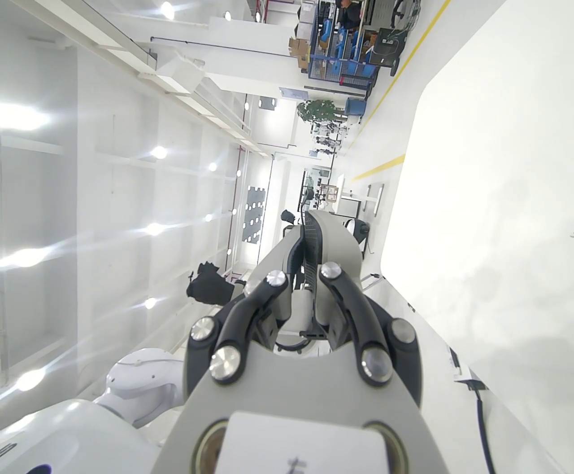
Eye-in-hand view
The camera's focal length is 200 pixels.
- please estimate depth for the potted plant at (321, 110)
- About 4918 mm from the camera.
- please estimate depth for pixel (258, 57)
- About 4225 mm from the camera.
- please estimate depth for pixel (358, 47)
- About 3485 mm from the camera.
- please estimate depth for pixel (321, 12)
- About 3703 mm from the camera.
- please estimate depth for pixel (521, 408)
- About 212 mm from the camera.
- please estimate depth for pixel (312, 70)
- About 4101 mm from the camera.
